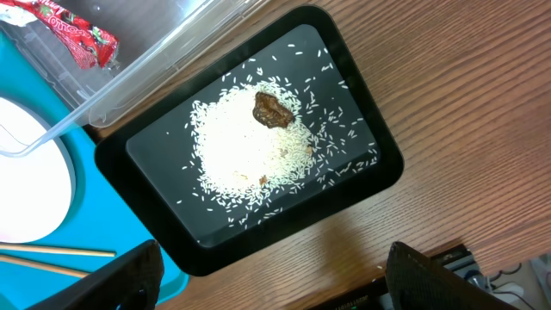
jaw alignment to the red-and-silver wrapper:
left 160 millimeters, up 59 millimeters
the white plate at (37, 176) horizontal side vs hand:
left
forward distance from the fingertips along the tool axis to the red-and-silver wrapper:
186 millimeters
fingertip-to-black tray at (142, 155) lateral offset:
left 153 millimeters
jaw tip to the brown scrap at (272, 114) distance:
200 millimeters
remaining gripper advance to the white plate:
219 millimeters
jaw tips to the black tray at (142, 155) forward along the approach axis:
220 millimeters
